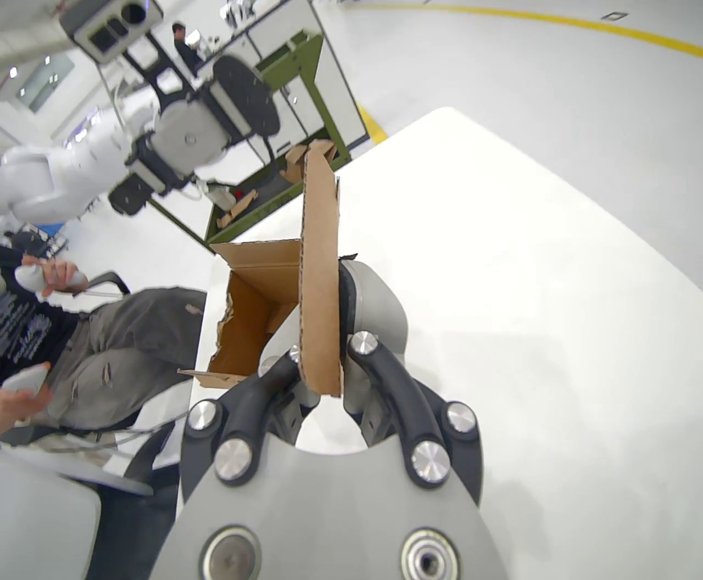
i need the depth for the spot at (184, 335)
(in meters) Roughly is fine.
Approximately 0.64 m.
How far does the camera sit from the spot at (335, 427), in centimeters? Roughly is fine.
About 27 cm.
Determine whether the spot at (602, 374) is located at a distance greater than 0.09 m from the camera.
yes
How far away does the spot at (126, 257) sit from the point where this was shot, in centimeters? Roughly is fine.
238 cm, roughly.
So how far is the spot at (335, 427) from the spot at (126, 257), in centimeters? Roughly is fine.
I get 296 cm.
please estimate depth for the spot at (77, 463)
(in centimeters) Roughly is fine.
Its depth is about 39 cm.
